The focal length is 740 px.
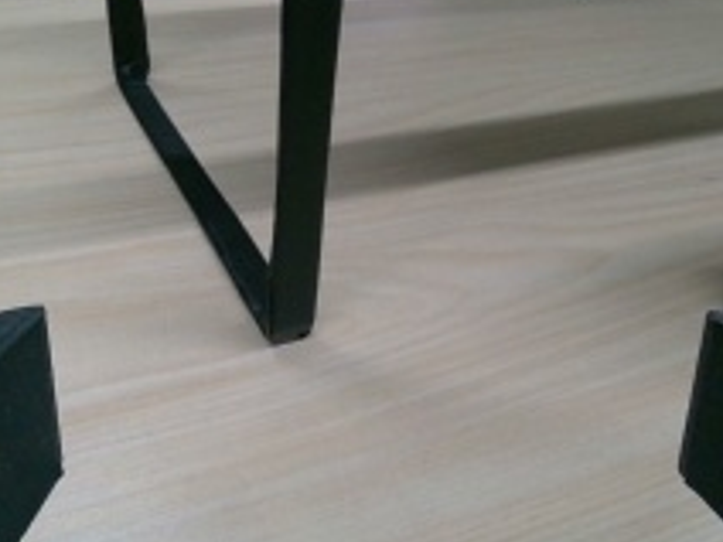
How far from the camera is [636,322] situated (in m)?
0.275

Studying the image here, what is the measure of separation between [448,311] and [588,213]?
0.342 feet

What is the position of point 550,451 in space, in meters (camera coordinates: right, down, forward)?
(0.055, 0.053, 0.219)

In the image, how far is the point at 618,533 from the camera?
0.197m

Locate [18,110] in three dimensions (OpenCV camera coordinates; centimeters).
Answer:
(-17.9, -8.4, 37.8)

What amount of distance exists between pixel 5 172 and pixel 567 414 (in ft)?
0.849

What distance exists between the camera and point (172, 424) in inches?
8.35

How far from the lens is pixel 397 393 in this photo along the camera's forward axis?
0.232 meters

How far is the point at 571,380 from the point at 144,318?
144mm

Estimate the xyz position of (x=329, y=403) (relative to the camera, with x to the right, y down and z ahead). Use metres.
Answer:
(-0.010, 0.041, 0.225)

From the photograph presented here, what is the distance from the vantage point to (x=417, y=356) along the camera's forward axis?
9.78 inches

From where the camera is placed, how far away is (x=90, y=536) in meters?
0.179

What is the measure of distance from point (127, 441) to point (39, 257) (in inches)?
4.13

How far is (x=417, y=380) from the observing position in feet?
0.784

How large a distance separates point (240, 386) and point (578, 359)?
11.3cm

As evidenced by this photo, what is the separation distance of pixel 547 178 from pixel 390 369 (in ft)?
0.527

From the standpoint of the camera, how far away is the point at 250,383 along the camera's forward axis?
0.230m

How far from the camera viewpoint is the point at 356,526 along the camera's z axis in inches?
7.49
